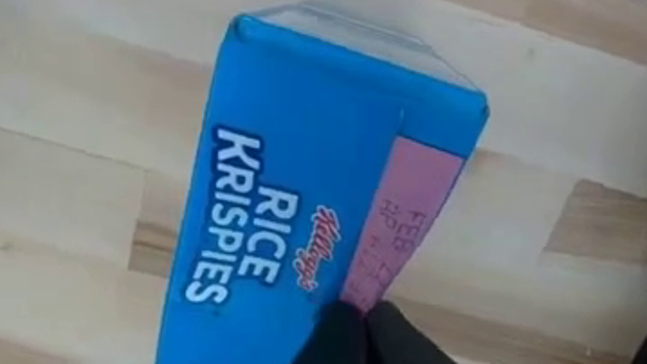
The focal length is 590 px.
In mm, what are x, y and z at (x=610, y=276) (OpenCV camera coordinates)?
(118, 39, 242)

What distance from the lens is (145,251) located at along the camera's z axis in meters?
0.23

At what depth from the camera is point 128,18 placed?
0.21 m

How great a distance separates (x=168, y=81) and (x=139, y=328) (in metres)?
0.11

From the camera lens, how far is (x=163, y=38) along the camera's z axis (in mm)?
208

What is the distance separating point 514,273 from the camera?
9.47 inches

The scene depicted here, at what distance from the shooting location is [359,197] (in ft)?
0.33

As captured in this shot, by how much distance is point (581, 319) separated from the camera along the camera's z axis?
0.25 metres

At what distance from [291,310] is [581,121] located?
159 mm

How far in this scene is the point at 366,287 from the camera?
0.10 metres

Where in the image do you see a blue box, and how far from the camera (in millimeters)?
(296, 262), 104 millimeters

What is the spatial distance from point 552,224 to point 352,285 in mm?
155

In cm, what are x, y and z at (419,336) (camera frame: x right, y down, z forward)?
(1.4, 2.3, 8.7)

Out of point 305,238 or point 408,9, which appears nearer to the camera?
point 305,238

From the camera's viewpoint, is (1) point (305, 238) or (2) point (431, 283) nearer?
(1) point (305, 238)

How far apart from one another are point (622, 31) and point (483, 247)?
92mm

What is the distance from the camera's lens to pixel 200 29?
0.21 meters
